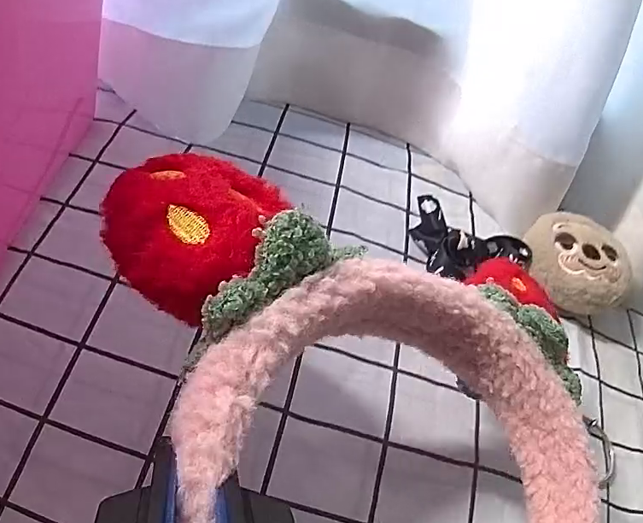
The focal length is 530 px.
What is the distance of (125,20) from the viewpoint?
277mm

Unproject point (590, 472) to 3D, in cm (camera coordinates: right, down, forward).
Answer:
(10.0, 6.9, 15.9)

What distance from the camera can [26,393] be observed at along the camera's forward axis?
0.188 meters

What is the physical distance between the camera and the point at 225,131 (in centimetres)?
33.9

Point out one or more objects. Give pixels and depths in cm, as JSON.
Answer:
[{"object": "checked white cloth", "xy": [366, 179], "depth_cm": 34.4}, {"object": "fluffy pink headband", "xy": [563, 495], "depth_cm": 15.3}]

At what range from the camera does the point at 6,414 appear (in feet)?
0.587

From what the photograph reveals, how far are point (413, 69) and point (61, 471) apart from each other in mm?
330

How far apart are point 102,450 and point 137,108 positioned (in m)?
0.229

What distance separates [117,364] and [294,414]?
8.0 centimetres

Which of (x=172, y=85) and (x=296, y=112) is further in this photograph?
(x=296, y=112)

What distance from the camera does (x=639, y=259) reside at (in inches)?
12.68

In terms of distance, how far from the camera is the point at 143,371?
212 mm

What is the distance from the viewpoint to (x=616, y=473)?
0.829 ft

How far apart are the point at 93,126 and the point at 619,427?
0.381m

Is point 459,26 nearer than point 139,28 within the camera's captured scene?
No

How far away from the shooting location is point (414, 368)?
0.255 metres

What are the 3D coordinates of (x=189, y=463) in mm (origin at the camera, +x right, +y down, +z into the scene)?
(-27, 42, 101)

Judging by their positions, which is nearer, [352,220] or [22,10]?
[22,10]
